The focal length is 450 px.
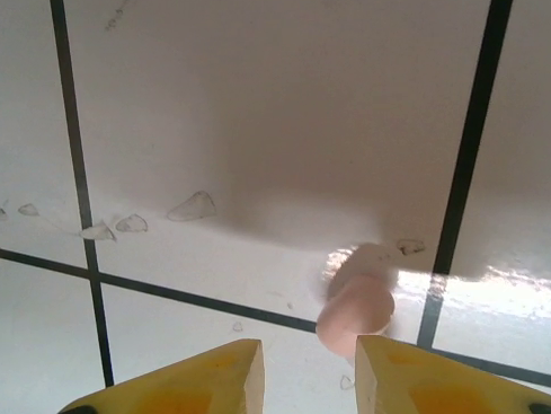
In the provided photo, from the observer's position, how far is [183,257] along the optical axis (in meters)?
0.127

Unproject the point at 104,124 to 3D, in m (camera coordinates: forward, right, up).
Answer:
(0.118, -0.045, 0.022)

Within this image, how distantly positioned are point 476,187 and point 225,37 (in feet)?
0.211

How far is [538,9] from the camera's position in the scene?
0.257 feet

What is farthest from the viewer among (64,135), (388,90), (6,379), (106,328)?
(6,379)

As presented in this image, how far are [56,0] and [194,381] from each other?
94 millimetres

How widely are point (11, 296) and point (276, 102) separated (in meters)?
0.120

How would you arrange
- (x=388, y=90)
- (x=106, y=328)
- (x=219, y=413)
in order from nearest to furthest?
(x=219, y=413) → (x=388, y=90) → (x=106, y=328)

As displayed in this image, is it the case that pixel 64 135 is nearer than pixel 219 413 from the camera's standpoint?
No

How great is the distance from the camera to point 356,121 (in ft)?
0.319

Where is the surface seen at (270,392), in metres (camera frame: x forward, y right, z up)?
(0.138, -0.001, -0.057)

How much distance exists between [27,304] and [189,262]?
7.0cm

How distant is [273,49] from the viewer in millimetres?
97

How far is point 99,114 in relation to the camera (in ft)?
0.385

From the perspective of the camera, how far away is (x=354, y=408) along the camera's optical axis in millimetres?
130

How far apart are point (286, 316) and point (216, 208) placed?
1.41 inches

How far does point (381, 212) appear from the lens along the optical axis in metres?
0.104

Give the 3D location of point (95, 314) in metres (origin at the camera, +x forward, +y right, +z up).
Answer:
(0.148, -0.058, -0.035)

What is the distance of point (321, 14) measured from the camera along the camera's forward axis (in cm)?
9.1

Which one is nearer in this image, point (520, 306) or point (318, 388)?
point (520, 306)

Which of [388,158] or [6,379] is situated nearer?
[388,158]

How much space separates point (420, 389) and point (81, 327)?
122 millimetres

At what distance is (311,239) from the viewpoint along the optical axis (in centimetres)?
11.2
